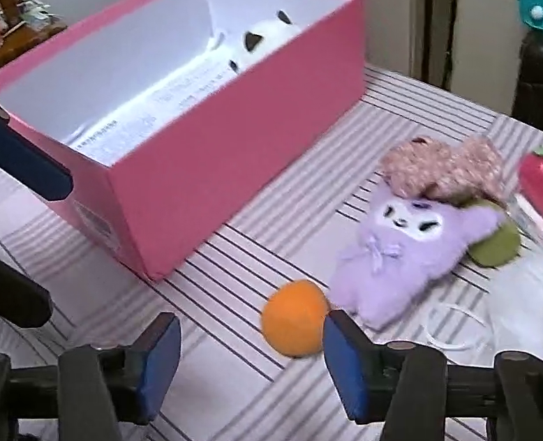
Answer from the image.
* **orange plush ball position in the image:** (296, 309)
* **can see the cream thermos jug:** no
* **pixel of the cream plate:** no cream plate in this image
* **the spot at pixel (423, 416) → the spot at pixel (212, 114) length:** 266 mm
